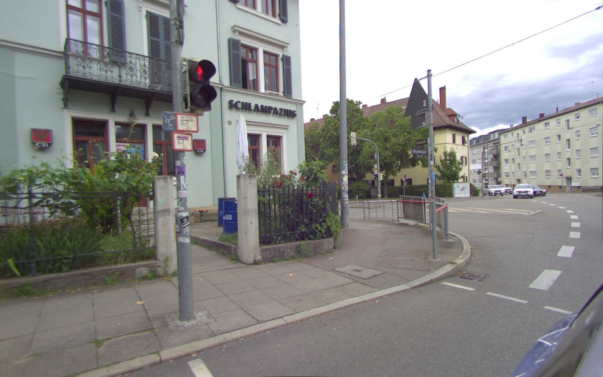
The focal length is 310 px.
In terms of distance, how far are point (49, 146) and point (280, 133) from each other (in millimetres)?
8234

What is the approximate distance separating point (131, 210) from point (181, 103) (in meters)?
2.77

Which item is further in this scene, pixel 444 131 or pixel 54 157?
pixel 444 131

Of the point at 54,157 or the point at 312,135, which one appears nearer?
the point at 54,157

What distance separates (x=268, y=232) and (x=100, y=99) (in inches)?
265

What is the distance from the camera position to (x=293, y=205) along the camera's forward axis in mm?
6972

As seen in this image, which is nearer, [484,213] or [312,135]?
[484,213]

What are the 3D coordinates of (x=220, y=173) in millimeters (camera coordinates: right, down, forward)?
(-2888, -420, 11749)

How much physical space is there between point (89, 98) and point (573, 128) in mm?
65012

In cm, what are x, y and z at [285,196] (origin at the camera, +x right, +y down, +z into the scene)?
(-25, 24, 674)

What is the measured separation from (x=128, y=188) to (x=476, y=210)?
756 inches

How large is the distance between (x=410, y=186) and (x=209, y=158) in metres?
35.7

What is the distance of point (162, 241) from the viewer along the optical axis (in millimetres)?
8063

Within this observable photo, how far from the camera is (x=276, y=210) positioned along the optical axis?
6511mm

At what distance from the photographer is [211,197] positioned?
1150 cm

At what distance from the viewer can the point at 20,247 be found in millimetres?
4230

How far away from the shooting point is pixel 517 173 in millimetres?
67241

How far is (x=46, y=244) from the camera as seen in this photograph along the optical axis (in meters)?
4.35

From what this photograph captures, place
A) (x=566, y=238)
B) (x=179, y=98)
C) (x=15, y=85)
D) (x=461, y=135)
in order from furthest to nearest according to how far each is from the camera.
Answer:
(x=461, y=135), (x=566, y=238), (x=15, y=85), (x=179, y=98)

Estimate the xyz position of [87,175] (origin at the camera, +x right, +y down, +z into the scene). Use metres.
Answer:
(-3.17, -0.14, 4.72)

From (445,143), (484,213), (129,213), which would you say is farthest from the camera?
(445,143)

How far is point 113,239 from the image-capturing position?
6706mm

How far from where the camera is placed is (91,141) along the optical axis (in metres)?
9.23
